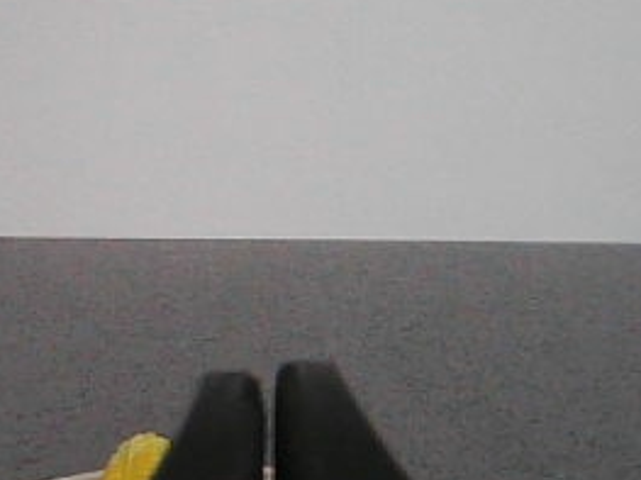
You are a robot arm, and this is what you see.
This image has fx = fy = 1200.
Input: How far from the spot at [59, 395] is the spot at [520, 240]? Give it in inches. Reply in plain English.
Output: Between the spot at [520, 240] and the spot at [59, 395], the distance is 12.5 in.
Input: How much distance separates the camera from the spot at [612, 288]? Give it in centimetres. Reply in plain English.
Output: In camera coordinates, the spot at [612, 288] has a depth of 61.6 cm.
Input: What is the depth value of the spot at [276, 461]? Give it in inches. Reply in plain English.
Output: From the viewpoint of this photo, the spot at [276, 461] is 4.2 in away.
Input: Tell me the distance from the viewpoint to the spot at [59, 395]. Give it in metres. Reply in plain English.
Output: The spot at [59, 395] has a depth from the camera of 0.477 m.
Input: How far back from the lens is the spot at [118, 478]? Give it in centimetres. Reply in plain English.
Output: In this image, the depth of the spot at [118, 478] is roughly 33.8 cm.
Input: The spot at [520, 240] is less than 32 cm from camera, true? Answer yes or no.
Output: No
